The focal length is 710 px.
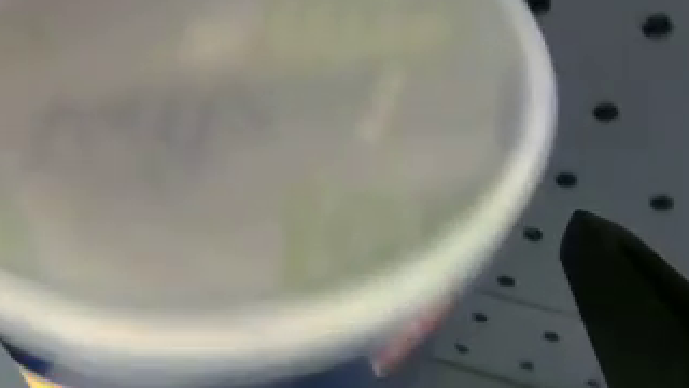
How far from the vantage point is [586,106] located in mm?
194

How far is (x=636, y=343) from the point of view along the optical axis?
0.351 ft

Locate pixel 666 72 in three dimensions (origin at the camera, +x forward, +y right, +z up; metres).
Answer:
(0.183, 0.074, 0.028)

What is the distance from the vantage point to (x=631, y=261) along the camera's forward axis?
4.35 inches

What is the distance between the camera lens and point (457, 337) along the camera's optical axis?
0.894 feet

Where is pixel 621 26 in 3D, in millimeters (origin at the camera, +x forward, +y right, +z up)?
(178, 62, 37)

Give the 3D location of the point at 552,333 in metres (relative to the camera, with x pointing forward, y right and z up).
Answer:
(0.259, 0.072, -0.049)

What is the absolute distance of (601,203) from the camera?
21.4cm

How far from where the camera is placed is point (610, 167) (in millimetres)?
206

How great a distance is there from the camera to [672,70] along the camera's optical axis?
0.600ft

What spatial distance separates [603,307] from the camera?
115 mm

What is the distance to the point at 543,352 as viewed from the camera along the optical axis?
0.873 feet
